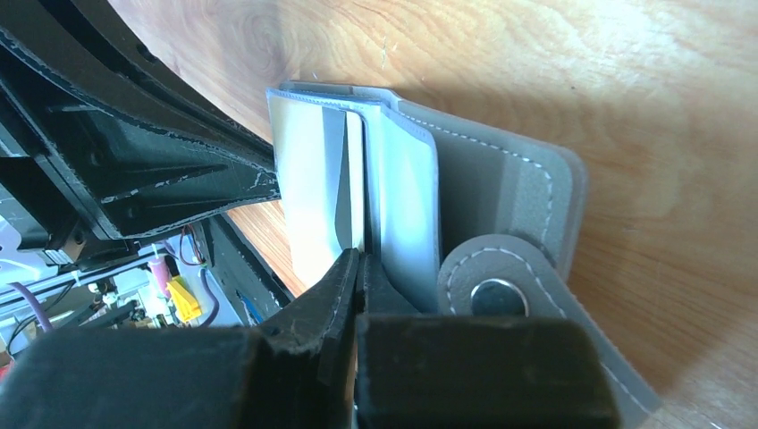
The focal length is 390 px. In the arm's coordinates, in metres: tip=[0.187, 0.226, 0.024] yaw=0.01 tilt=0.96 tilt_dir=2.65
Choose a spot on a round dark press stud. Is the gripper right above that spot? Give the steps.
Round dark press stud: pixel (498, 299)
Spot straight below the gripper: (385, 247)
Error right in the image ≈ 0.071 m
Error up in the image ≈ 0.034 m, ignoring height (the point only appears below the landing spot because of the viewpoint)
Image right, in the arm's axes = (cos(yaw), sin(yaw)) = (cos(0.01), sin(0.01)) = (1.000, 0.010)
Image up, in the arm's axes = (-sin(yaw), cos(yaw)) = (-0.010, 1.000)
Move = error right × image right + error up × image up = 0.071 × (1.000, 0.010) + 0.034 × (-0.010, 1.000) = (0.071, 0.035) m
New position = tip + move = (0.187, 0.226) + (0.071, 0.035) = (0.258, 0.261) m
Length of the move = √(0.071² + 0.035²) = 0.079 m
Lined up (within 0.02 m)? 0.079 ≥ 0.02, so no
